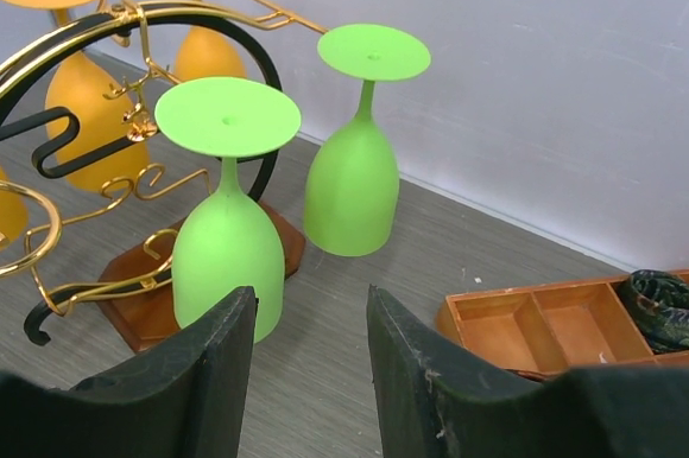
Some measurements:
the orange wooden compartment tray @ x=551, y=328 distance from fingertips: 37cm
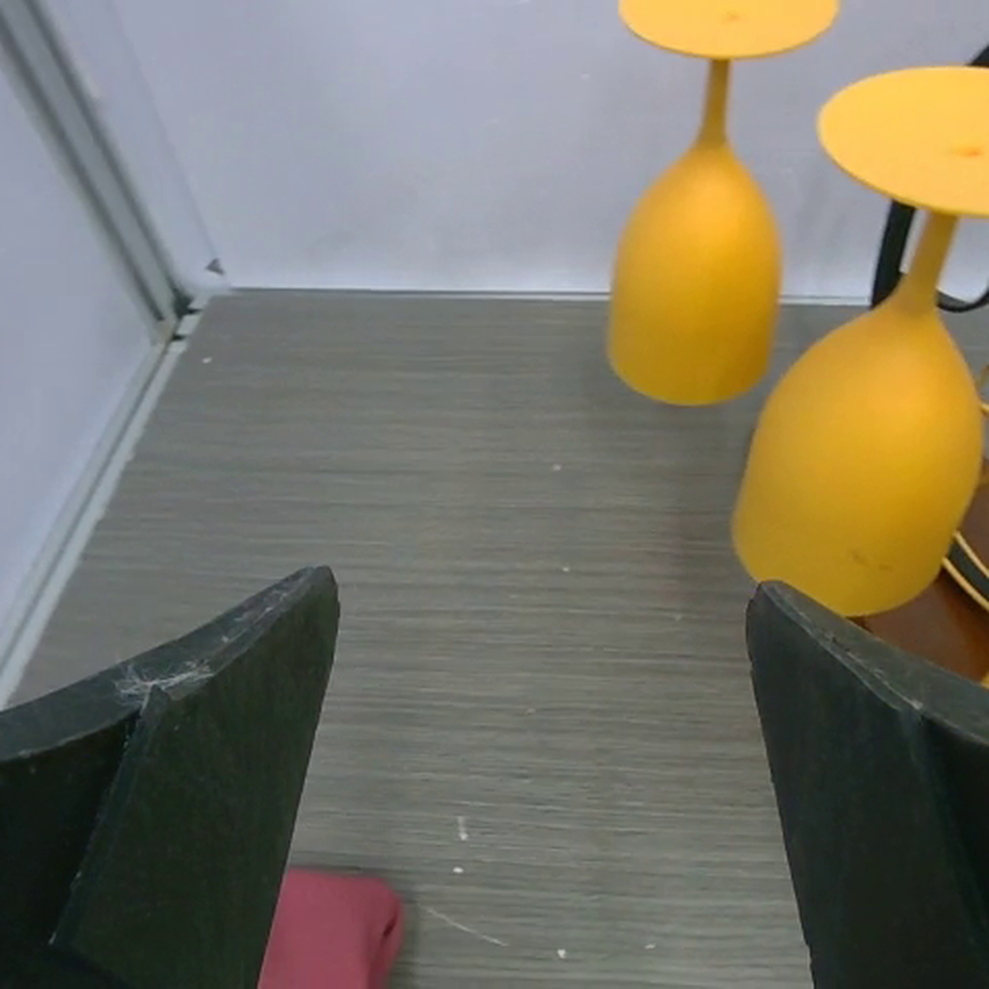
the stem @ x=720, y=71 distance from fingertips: 23cm
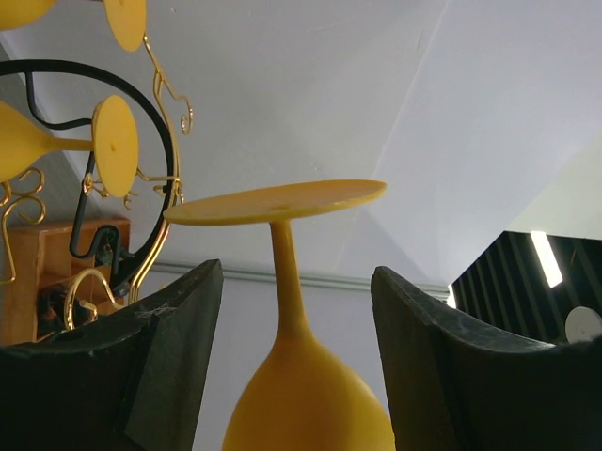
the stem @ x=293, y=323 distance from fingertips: 2cm
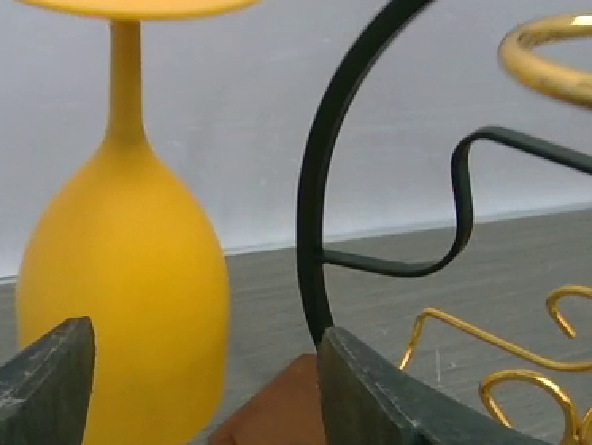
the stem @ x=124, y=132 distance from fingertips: 7cm
